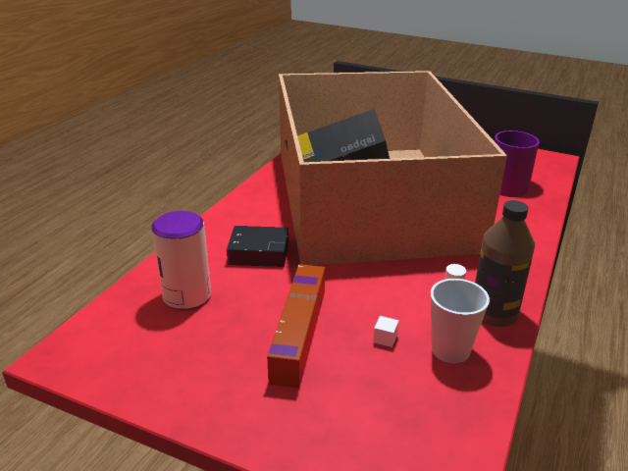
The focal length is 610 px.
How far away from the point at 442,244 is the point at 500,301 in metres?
0.174

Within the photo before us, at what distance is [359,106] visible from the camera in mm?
1218

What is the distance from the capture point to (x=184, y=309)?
83.6cm

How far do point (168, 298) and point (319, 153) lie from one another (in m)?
0.364

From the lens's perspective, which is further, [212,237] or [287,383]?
[212,237]

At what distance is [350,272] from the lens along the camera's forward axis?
913 millimetres

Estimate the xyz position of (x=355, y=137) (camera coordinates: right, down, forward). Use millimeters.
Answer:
(71, -165, 1025)

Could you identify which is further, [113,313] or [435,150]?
[435,150]

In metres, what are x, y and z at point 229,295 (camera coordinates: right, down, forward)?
(-0.119, 0.085, 0.864)

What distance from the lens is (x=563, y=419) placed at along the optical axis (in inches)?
67.26

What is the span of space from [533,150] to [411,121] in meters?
0.273

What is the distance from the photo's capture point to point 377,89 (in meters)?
1.203

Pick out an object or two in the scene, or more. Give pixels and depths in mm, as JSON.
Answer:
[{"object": "mug", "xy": [517, 161], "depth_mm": 1076}, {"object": "can", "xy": [182, 259], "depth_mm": 790}, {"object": "box", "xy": [258, 246], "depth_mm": 918}, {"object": "bottle", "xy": [505, 264], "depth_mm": 754}]

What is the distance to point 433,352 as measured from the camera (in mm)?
764

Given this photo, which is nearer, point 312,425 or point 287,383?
point 312,425

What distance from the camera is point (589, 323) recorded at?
2.063 metres

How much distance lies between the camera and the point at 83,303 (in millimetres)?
2157

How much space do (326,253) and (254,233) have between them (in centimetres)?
11.9
